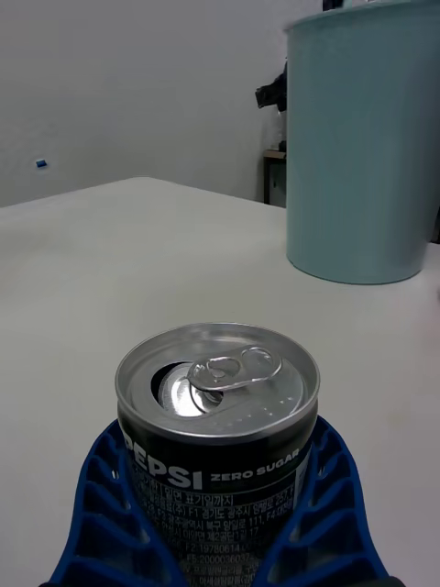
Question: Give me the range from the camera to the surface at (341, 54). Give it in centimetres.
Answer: 26.7 cm from the camera.

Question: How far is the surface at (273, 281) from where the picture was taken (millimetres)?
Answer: Roughly 372 mm from the viewpoint.

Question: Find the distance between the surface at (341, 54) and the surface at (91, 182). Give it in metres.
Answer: Roughly 1.216 m.

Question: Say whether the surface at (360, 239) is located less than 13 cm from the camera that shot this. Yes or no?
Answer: no

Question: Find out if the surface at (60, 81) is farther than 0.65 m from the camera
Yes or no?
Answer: yes

